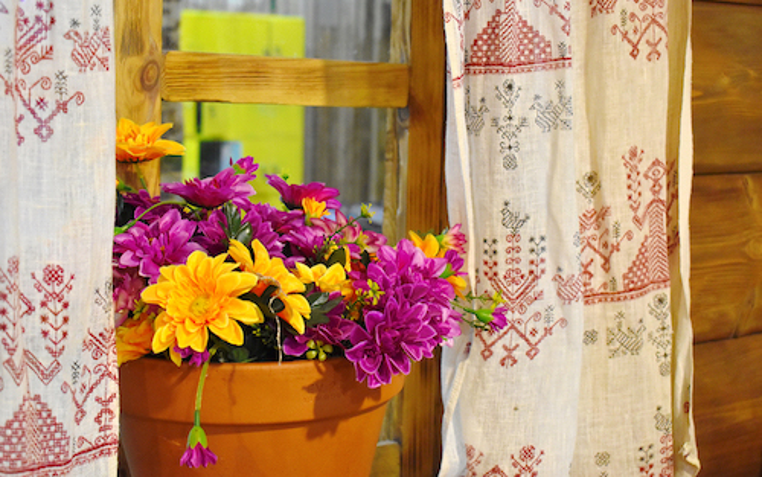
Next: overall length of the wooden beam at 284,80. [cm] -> 26.4 centimetres
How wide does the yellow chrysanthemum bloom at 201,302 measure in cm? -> 8.8 centimetres
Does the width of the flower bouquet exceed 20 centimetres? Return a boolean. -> true
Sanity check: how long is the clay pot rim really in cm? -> 23.8 centimetres
